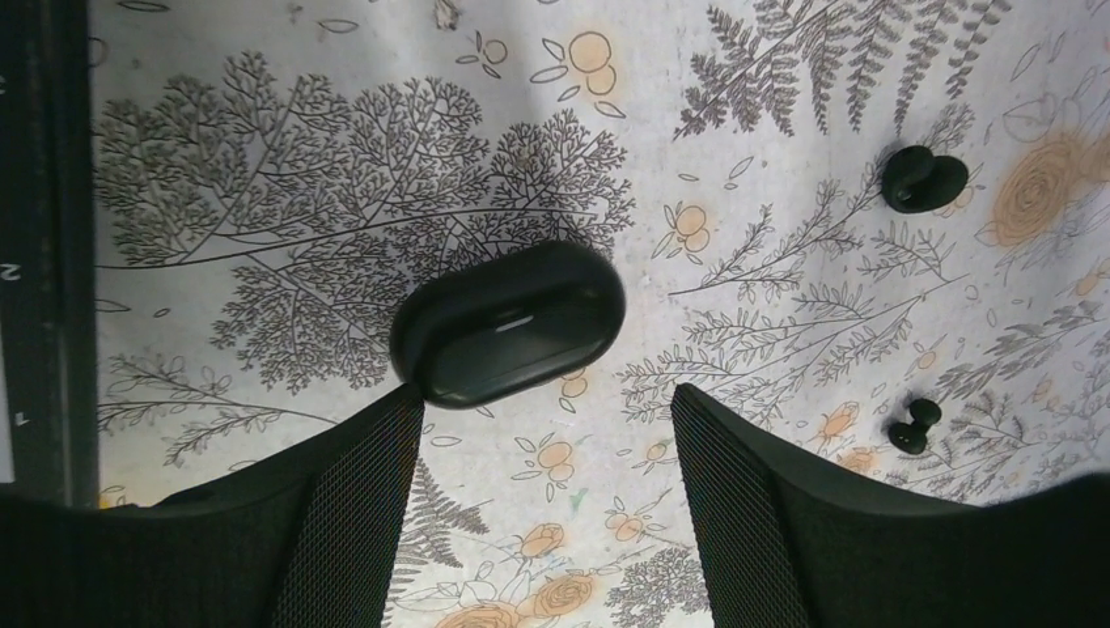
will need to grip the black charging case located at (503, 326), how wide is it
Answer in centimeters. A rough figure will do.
~4 cm.

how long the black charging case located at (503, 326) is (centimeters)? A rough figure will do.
~6 cm.

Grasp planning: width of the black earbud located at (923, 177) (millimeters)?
~26 mm.

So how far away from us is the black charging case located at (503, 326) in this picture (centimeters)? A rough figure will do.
~14 cm.

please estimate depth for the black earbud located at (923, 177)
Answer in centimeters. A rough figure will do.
~18 cm.

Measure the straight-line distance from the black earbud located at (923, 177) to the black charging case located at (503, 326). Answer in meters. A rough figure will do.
~0.15 m.

